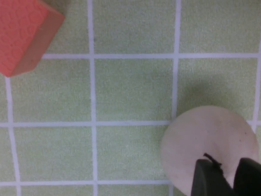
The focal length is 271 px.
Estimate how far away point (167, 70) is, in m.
0.154
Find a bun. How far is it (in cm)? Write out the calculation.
Position in the image: (208, 135)
Opposite edges: (161, 159), (256, 137)
Apparent span = √((256 − 161)² + (159 − 137)²) = 98 px
Real span ≈ 4.7 cm
Depth = focal length × real span ÷ apparent span = 271 × 4.7 ÷ 98 = 13.0 cm
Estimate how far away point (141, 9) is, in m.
0.146
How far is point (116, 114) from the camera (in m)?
0.159
